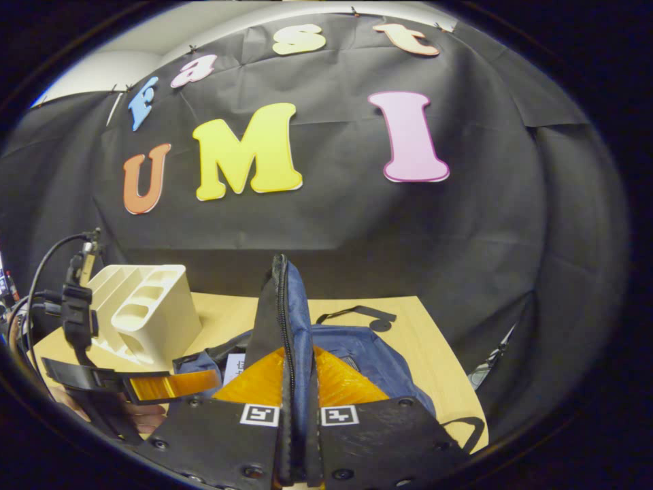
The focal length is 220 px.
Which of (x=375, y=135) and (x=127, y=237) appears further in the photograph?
(x=127, y=237)

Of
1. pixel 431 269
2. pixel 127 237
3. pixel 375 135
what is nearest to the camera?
pixel 375 135

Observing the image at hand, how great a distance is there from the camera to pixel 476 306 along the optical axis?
56.6 centimetres

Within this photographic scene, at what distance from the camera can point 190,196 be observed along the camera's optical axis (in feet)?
2.004

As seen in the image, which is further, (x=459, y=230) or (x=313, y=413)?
(x=459, y=230)

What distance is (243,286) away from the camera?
648mm

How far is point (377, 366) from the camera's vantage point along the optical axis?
0.292 m

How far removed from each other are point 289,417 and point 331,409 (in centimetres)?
1.7

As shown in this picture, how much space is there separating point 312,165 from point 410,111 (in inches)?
12.59

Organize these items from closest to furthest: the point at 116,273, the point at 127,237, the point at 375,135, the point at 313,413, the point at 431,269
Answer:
the point at 313,413 → the point at 116,273 → the point at 375,135 → the point at 431,269 → the point at 127,237

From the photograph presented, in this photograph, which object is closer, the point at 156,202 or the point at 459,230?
the point at 459,230

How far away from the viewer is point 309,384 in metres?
0.088

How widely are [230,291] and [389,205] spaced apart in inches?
21.89

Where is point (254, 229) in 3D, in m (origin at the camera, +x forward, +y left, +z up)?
(0.598, 0.199, 0.054)

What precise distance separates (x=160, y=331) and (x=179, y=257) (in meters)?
0.427

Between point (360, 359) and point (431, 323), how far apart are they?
0.289 meters

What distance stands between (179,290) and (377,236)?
19.54 inches

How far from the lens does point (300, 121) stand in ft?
1.726

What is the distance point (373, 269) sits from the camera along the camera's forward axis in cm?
60.4

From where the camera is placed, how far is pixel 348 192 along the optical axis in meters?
0.544

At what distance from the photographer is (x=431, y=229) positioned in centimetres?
54.2

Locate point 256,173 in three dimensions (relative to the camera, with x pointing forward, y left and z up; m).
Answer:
(0.571, 0.187, 0.230)

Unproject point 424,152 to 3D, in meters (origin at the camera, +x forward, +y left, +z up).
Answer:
(0.478, -0.248, 0.262)
